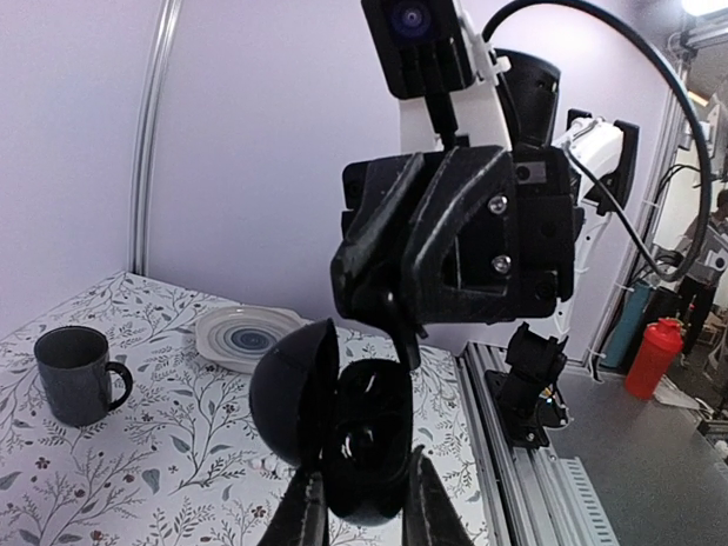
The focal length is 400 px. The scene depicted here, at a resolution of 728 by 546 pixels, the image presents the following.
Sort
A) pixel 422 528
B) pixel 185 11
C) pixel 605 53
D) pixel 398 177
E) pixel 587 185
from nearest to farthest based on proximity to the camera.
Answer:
pixel 422 528
pixel 398 177
pixel 587 185
pixel 605 53
pixel 185 11

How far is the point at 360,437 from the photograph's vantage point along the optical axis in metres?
0.086

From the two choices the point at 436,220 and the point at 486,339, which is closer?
the point at 436,220

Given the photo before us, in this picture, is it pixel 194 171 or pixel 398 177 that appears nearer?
pixel 398 177

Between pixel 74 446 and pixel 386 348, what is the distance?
0.525 m

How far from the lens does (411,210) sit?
0.390 feet

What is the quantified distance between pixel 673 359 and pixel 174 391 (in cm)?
91.4

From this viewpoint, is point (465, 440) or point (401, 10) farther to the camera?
point (465, 440)

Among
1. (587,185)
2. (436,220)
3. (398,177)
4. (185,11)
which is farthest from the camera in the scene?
(185,11)

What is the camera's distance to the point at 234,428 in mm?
439

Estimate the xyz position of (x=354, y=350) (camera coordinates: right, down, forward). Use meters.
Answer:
(-0.016, 0.133, 0.683)

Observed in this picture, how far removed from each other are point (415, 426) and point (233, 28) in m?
0.760

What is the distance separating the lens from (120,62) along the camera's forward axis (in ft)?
1.844

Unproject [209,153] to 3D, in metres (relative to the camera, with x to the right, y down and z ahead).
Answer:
(-0.301, -0.233, 0.723)

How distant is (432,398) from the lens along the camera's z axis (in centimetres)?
59.0

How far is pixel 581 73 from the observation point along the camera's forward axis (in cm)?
60.8

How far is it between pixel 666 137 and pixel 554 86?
676 millimetres

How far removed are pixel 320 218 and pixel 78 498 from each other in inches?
23.54

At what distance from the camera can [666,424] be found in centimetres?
60.0

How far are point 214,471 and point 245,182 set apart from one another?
1.750ft

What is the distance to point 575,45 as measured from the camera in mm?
592

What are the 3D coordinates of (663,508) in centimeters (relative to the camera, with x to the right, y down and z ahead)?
(42.2, 33.2, 38.6)

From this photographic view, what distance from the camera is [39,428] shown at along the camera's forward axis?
0.327 m
